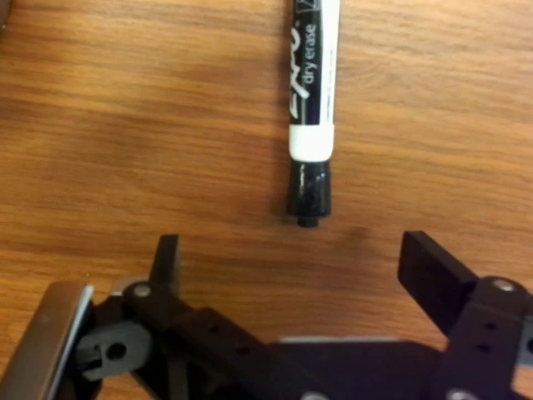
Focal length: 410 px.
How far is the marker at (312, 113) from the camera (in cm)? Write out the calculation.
Actual size ≈ 1.8 cm
Opposite edges: (289, 112), (334, 114)
Size in the image = √((334 − 289)² + (114 − 112)²) = 45 px
Depth = focal length × actual size / size in the image = 410 × 1.8 / 45 = 16.4 cm
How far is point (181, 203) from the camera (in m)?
0.187
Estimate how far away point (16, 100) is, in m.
0.177
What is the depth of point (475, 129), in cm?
17.4
